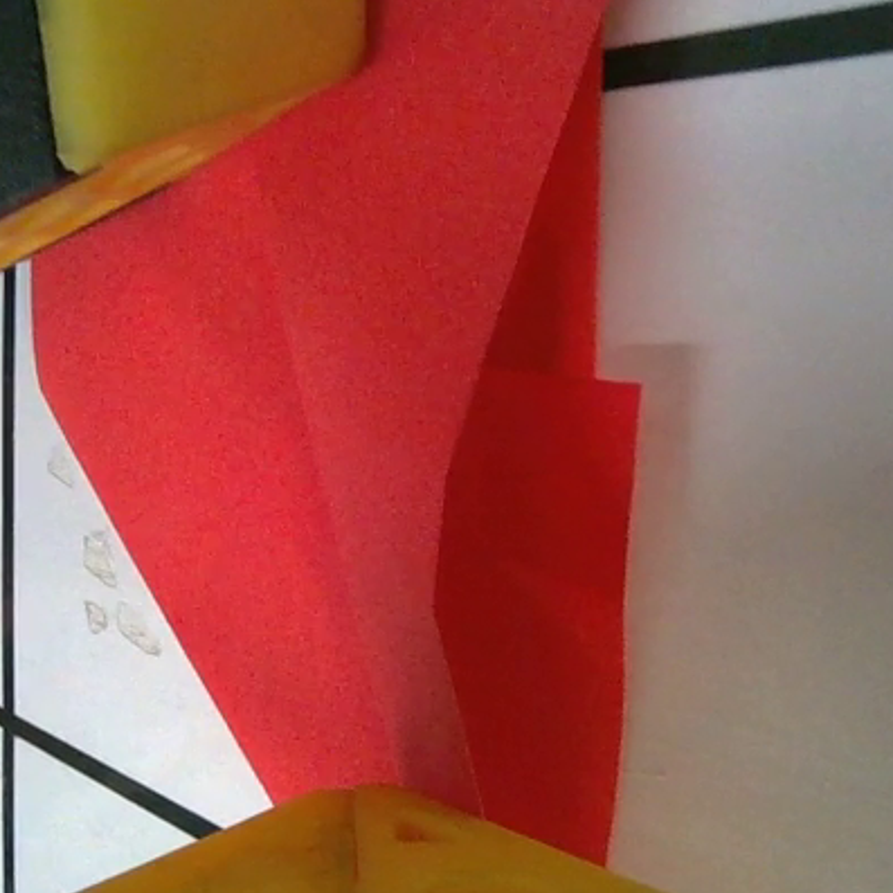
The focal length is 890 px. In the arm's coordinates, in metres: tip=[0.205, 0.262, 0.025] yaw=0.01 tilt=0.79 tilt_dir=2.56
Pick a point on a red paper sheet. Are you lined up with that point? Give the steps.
Red paper sheet: pixel (268, 356)
Where the gripper would land if it went straight down: (425, 797)
Error right in the picture: about -0.023 m
Error up in the picture: about 0.052 m
Picture right, in the arm's axes = (cos(yaw), sin(yaw)) = (cos(0.01), sin(0.01)) = (1.000, 0.010)
Picture up, in the arm's axes = (-sin(yaw), cos(yaw)) = (-0.010, 1.000)
Move = error right * picture right + error up * picture up = -0.023 * (1.000, 0.010) + 0.052 * (-0.010, 1.000) = (-0.024, 0.052) m
Goal = tip + move = (0.205, 0.262) + (-0.024, 0.052) = (0.181, 0.314) m
Distance to move = sqrt((-0.024)^2 + 0.052^2) = 0.057 m
Lined up (within 0.02 m)? 0.057 >= 0.02, so no
